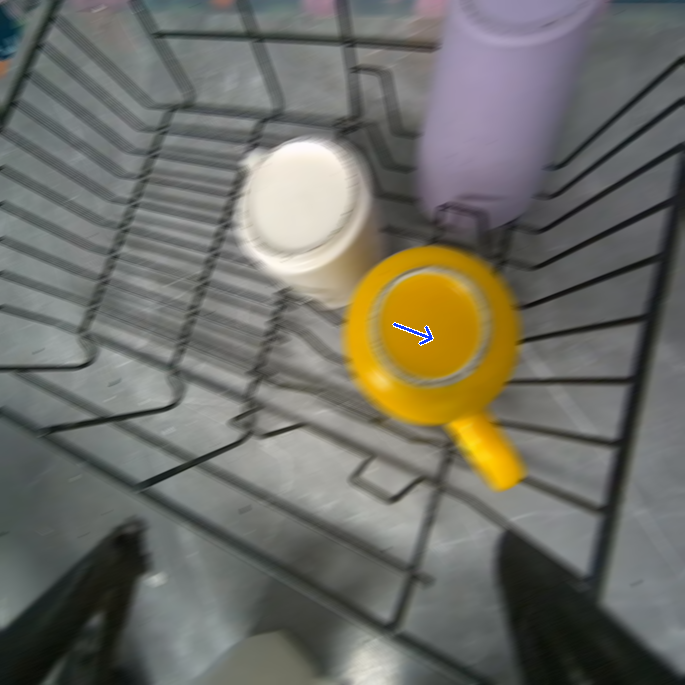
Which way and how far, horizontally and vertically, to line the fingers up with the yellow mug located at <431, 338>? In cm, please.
5.5 right; 0.8 up

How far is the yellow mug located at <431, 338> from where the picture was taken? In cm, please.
16.9

